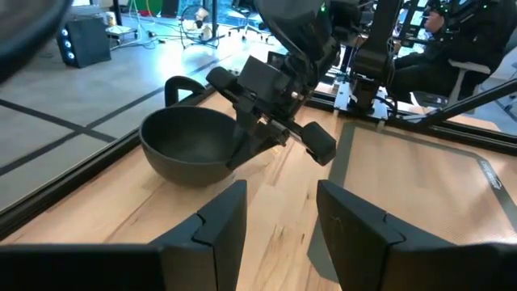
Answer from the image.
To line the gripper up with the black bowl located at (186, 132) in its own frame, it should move 13.4 centimetres to the left and 6.8 centimetres down.
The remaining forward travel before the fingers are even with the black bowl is 31.9 centimetres.
